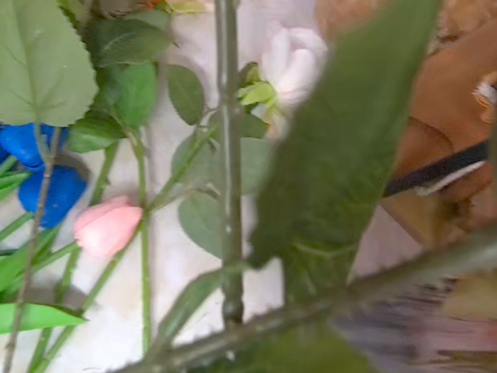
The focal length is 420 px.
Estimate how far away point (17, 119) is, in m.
0.267
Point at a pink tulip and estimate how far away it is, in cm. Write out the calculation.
Pixel: (105, 225)
Opposite edges: (86, 209), (128, 242)
Apparent size = sqrt((128 - 86)**2 + (242 - 209)**2) = 53 px
True size ~ 3.4 cm
Distance from the camera = focal length * true size / apparent size = 420 * 3.4 / 53 = 26.9 cm
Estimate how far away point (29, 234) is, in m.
0.291
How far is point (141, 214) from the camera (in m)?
0.294
